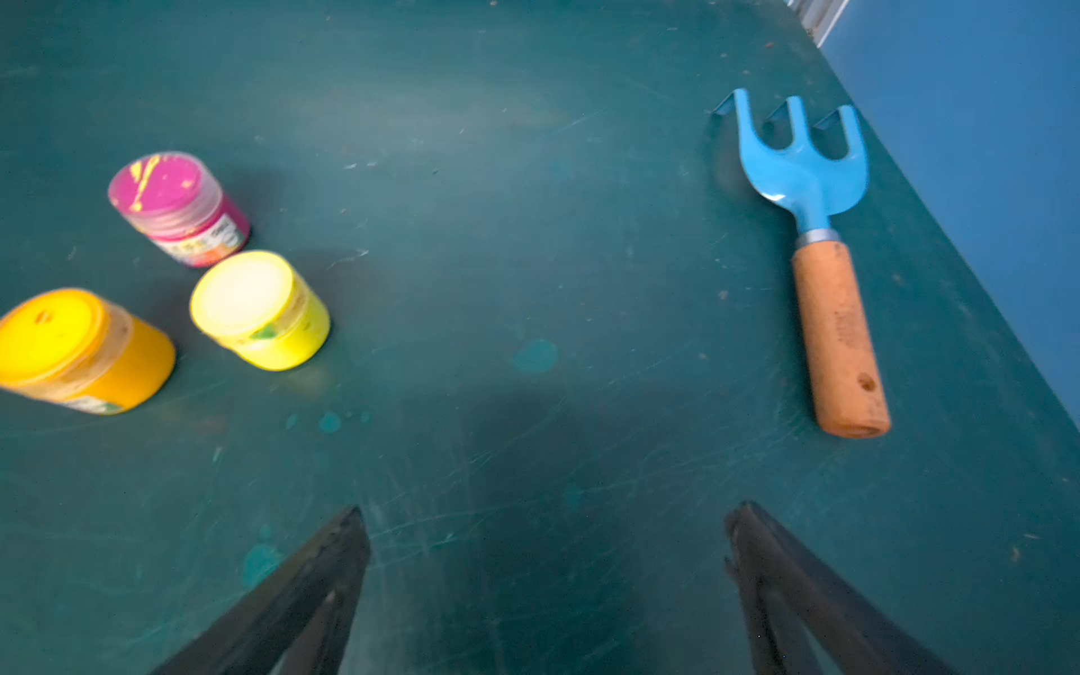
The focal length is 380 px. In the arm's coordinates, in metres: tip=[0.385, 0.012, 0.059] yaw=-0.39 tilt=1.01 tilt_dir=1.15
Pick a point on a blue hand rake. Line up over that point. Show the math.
Blue hand rake: pixel (819, 245)
Spot straight below the gripper: (535, 543)
Error right in the image ≈ 0.136 m
Error up in the image ≈ 0.119 m
Image right, in the arm's axes = (cos(yaw), sin(yaw)) = (cos(-0.39), sin(-0.39)) = (0.925, -0.380)
Image up, in the arm's axes = (-sin(yaw), cos(yaw)) = (0.380, 0.925)
Move = error right × image right + error up × image up = 0.136 × (0.925, -0.380) + 0.119 × (0.380, 0.925) = (0.171, 0.058) m
Target = tip + move = (0.385, 0.012) + (0.171, 0.058) = (0.556, 0.070) m
Length of the move = √(0.171² + 0.058²) = 0.181 m
Lined up before moving (within 0.02 m)? 0.181 ≥ 0.02, so no
